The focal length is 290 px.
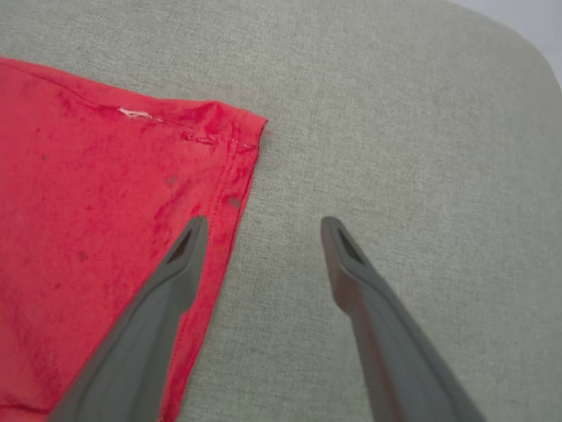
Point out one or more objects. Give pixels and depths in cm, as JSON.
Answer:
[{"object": "garment", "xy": [33, 205], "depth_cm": 14.6}]

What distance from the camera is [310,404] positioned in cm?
15.6

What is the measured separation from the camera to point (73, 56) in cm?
17.6

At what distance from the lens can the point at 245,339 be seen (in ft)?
0.513

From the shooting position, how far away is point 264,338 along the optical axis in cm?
15.8

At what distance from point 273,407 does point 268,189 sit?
0.121m

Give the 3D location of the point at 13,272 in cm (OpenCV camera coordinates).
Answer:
(-14.1, 3.3, 13.8)

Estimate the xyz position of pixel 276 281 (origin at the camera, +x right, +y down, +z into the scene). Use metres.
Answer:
(-0.003, 0.041, 0.167)

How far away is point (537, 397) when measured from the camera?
19.2 cm

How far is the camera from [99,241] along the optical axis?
0.491 feet

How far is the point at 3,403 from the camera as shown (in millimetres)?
124

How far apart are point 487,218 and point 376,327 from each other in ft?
0.627

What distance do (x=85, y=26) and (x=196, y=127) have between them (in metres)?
0.115

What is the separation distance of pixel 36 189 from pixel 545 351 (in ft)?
1.116

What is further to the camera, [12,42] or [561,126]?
[561,126]

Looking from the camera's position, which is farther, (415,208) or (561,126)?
(561,126)

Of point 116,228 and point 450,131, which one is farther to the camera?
point 450,131

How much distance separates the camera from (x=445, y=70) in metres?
0.251
